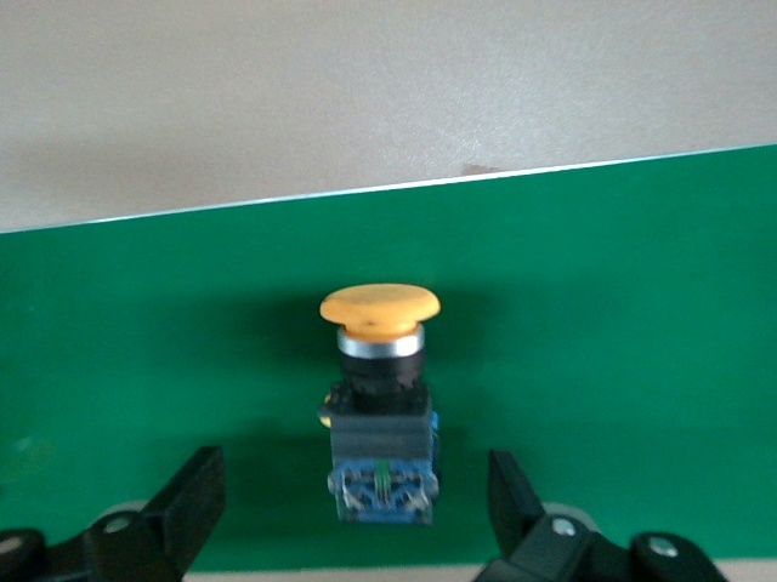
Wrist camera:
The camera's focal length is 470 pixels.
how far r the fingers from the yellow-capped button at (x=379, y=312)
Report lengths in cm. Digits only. 5.7
